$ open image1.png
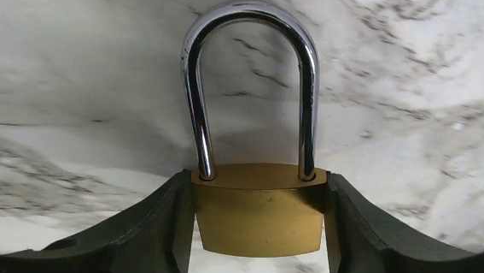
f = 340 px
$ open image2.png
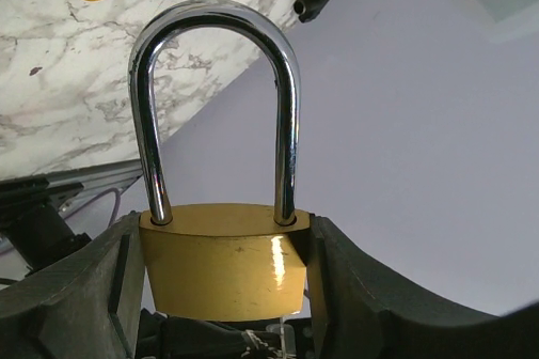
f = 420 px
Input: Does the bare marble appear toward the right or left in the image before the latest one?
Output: right
